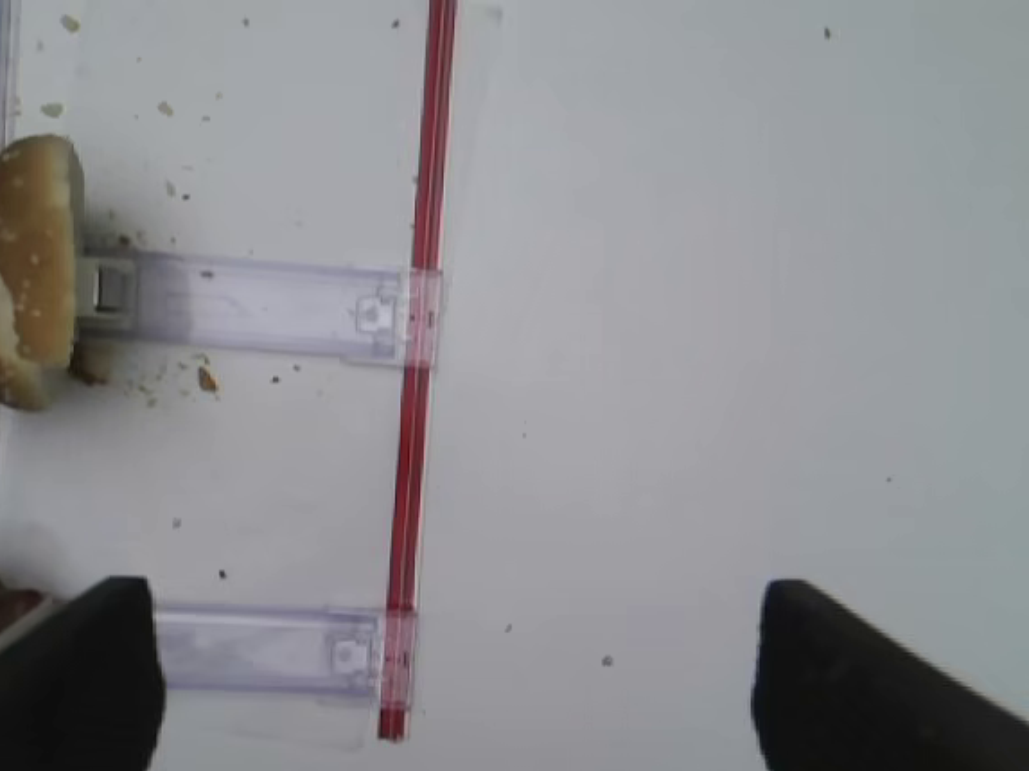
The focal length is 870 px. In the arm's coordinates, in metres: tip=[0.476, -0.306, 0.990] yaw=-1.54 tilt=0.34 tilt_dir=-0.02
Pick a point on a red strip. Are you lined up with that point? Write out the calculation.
Red strip: at (440, 35)
Spot straight below the gripper: (442, 462)
Offset right in the image ≈ -0.003 m
Offset up in the image ≈ 0.165 m
Image right, in the arm's axes = (cos(yaw), sin(yaw)) = (cos(-1.54), sin(-1.54)) = (0.031, -1.000)
Image up, in the arm's axes = (-sin(yaw), cos(yaw)) = (1.000, 0.031)
Move = offset right * image right + offset up * image up = -0.003 * (0.031, -1.000) + 0.165 * (1.000, 0.031) = (0.165, 0.008) m
Goal = tip + move = (0.476, -0.306) + (0.165, 0.008) = (0.641, -0.298) m
Length of the move = sqrt(0.165^2 + 0.008^2) = 0.165 m
Lined up (within 0.02 m)? 0.165 >= 0.02, so no
